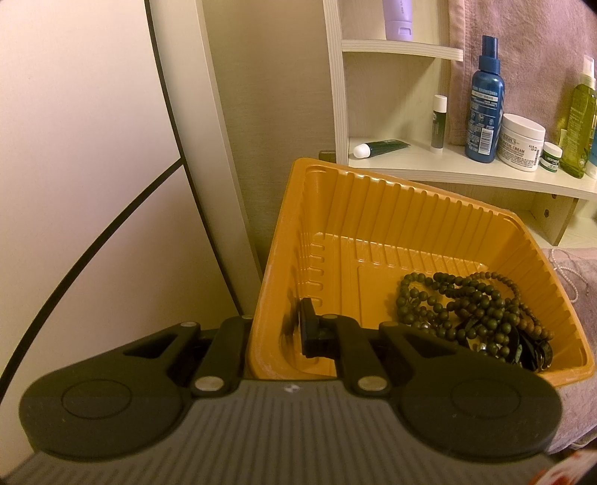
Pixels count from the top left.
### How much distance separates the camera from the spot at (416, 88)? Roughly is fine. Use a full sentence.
From where the picture was taken, the spot at (416, 88) is about 0.29 m away.

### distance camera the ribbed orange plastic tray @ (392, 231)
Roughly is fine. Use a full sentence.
The camera sees the ribbed orange plastic tray @ (392, 231) at a depth of 0.26 m.

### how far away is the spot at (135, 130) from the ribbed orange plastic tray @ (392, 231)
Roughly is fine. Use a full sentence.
The segment joining the ribbed orange plastic tray @ (392, 231) and the spot at (135, 130) has a length of 0.29 m.

